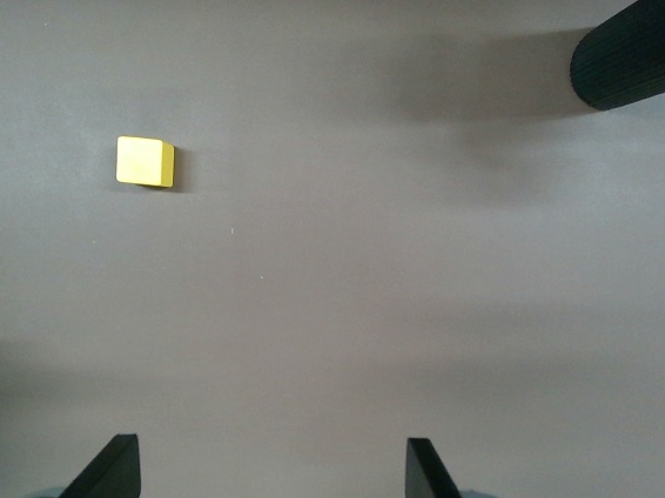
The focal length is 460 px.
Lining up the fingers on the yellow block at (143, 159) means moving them 16.5 cm left and 15.7 cm up.
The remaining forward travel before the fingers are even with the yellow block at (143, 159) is 35.5 cm.
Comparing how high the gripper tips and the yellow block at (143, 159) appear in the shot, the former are lower.
